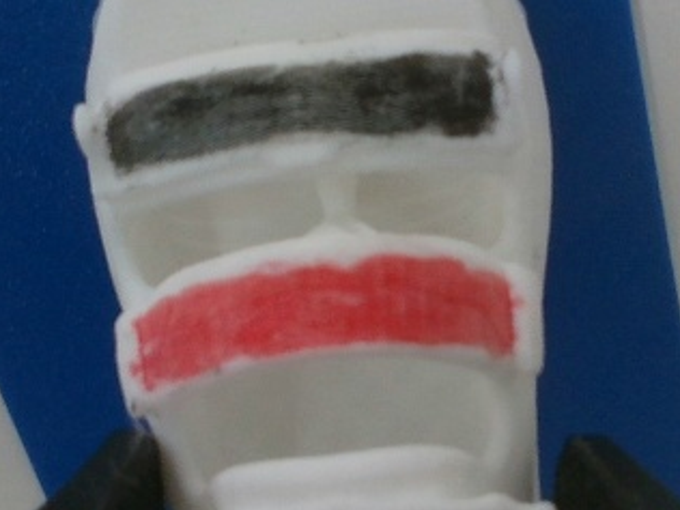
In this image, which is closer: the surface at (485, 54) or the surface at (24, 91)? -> The surface at (485, 54)
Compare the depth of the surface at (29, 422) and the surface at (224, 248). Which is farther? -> The surface at (29, 422)
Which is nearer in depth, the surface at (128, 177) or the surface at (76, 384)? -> The surface at (128, 177)
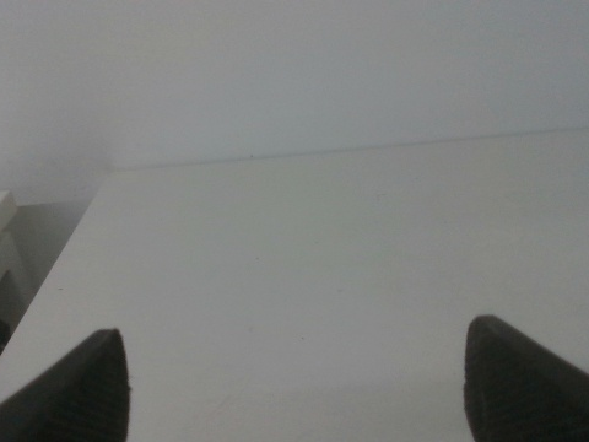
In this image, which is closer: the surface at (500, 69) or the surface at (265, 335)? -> The surface at (265, 335)
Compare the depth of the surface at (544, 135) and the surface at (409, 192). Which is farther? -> The surface at (544, 135)
